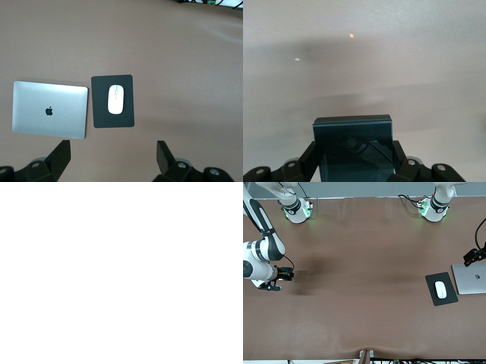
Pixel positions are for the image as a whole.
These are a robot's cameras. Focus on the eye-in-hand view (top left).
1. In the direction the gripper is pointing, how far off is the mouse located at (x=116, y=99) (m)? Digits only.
0.401
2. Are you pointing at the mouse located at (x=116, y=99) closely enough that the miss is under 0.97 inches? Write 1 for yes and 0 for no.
1
